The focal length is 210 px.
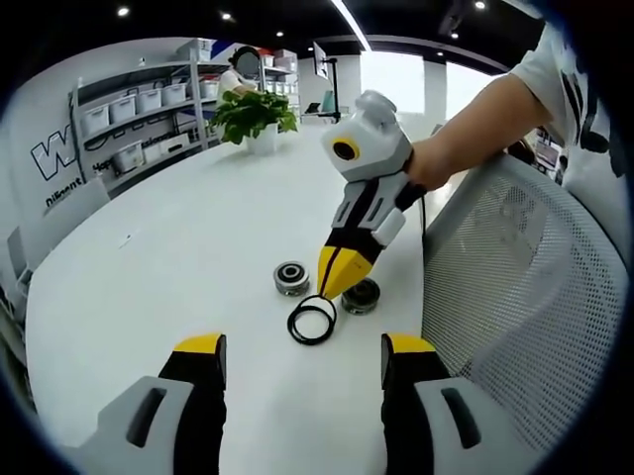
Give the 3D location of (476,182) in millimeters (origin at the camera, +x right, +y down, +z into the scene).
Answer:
(241, -87, 233)

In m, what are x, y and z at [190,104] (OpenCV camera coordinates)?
(-1.430, -1.590, 1.739)

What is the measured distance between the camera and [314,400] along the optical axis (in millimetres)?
142

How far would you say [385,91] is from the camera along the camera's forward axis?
396.6 cm

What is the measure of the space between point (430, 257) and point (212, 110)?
3.386 meters

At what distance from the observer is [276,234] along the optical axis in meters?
0.339

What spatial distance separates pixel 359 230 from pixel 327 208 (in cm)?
22.7

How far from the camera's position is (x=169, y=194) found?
21.45 inches

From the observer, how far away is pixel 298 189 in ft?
1.580

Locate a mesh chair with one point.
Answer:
(505,268)

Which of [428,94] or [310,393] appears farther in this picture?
[428,94]

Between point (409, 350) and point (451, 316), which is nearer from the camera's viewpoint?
point (409, 350)

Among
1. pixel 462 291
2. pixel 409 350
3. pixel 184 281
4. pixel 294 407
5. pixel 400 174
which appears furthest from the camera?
pixel 184 281

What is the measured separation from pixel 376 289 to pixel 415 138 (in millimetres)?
5407

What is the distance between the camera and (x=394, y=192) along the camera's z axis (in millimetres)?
171

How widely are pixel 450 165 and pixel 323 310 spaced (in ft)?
0.728

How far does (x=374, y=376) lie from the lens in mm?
156

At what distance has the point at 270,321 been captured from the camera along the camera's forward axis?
0.210 metres
